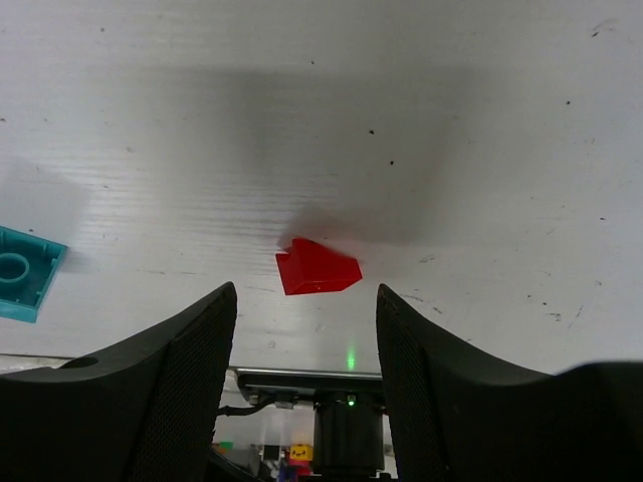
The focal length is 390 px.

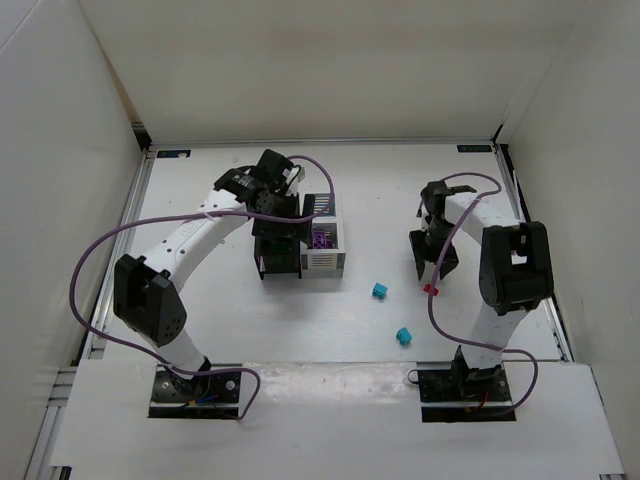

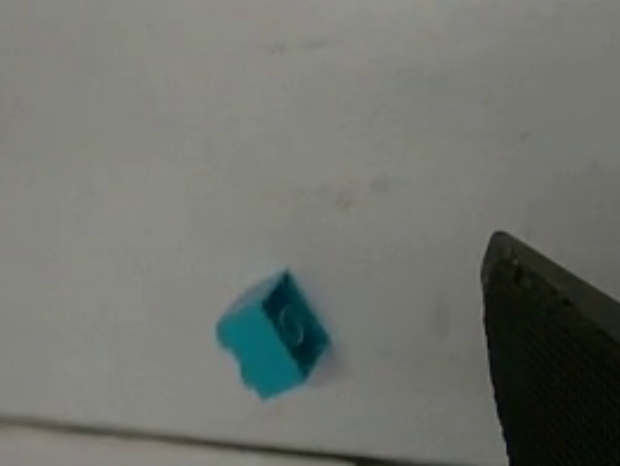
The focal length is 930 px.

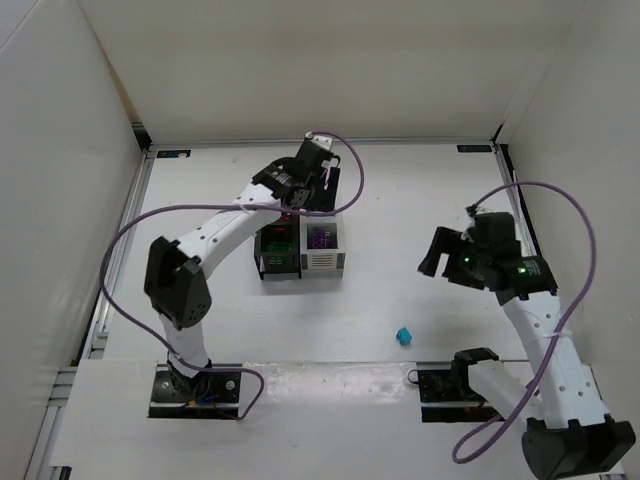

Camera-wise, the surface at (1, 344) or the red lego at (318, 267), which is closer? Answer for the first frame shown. Should be the red lego at (318, 267).
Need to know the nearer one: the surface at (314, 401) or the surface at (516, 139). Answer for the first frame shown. Closer: the surface at (516, 139)
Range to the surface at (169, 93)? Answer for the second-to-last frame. I'd say 32.9 centimetres.
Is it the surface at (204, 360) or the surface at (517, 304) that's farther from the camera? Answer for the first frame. The surface at (517, 304) lies farther out.
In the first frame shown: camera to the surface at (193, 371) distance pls 9.7 centimetres.
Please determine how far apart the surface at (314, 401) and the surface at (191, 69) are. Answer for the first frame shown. Looks like 33.6 centimetres.
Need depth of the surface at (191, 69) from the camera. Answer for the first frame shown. That's 10.1 centimetres.
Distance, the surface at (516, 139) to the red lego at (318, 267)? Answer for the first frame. I get 8.6 centimetres.
